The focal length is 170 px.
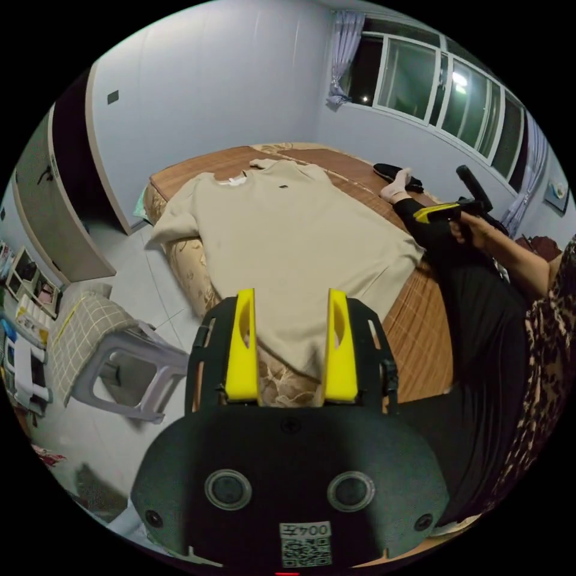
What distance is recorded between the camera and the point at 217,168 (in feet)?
2.585

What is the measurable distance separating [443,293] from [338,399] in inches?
17.93

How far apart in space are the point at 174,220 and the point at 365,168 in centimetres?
139.3

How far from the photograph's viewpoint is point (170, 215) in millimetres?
338

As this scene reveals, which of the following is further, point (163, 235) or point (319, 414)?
point (163, 235)

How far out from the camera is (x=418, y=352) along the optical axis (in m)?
0.241

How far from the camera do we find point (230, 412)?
48mm

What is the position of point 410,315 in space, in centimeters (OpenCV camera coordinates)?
(23.3, 4.4, 28.3)

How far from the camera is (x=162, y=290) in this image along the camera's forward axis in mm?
1027

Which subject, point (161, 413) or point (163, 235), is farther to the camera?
point (161, 413)

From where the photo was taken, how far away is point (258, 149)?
1.060 meters

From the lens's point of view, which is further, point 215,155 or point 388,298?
point 215,155

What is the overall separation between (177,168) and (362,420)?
139.7 cm

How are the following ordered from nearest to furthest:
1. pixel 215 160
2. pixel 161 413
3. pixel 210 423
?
pixel 210 423
pixel 161 413
pixel 215 160

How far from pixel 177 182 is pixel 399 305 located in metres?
1.113

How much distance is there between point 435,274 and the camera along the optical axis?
1.202ft

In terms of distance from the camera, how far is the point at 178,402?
0.643 meters

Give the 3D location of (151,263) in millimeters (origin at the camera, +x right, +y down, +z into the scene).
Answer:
(-1216, -257, 1146)

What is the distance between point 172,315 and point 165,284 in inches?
11.62

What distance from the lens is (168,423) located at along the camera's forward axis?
0.566 metres

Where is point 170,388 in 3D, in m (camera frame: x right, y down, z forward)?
(-0.644, 0.507, 0.669)

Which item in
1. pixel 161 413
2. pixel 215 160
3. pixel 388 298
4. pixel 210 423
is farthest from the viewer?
pixel 215 160

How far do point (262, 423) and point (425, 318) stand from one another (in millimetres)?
373
